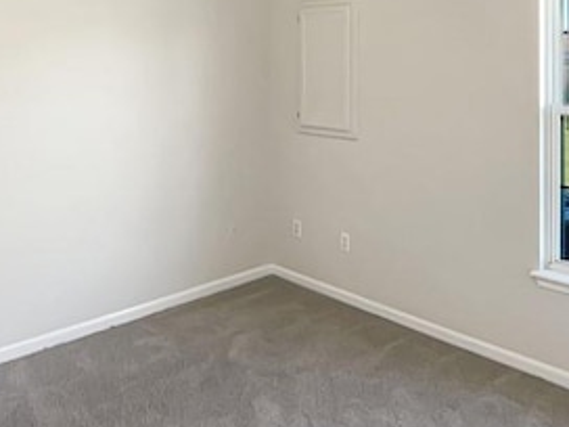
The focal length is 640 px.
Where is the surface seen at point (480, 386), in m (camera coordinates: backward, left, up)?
(-3.24, -0.90, -0.79)

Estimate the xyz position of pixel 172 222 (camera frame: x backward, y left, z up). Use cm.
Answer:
(-396, 70, -4)

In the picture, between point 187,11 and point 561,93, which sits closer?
point 561,93

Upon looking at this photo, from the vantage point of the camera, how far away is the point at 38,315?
3.40 m

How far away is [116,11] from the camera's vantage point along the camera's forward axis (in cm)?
342

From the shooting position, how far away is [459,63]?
340cm

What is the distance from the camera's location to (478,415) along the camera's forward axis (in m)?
2.99

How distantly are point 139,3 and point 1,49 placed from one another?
2.87 ft

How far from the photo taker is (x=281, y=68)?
14.2 feet

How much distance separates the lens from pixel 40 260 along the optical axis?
3353mm

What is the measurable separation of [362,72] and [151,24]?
1298mm

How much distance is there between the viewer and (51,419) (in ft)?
9.20

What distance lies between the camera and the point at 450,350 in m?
3.61

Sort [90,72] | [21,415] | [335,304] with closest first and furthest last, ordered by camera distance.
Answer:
[21,415] → [90,72] → [335,304]

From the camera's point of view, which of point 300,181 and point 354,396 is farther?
point 300,181

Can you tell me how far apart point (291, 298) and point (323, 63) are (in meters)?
1.52

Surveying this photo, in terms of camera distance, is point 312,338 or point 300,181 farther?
point 300,181

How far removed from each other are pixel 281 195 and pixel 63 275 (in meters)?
1.64

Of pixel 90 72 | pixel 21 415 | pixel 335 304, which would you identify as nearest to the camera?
pixel 21 415

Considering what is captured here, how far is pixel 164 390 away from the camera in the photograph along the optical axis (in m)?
3.08

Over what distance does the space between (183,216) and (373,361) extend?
4.67ft

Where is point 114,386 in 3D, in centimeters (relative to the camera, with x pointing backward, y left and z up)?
(-309, 81, -79)

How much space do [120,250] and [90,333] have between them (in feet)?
1.58
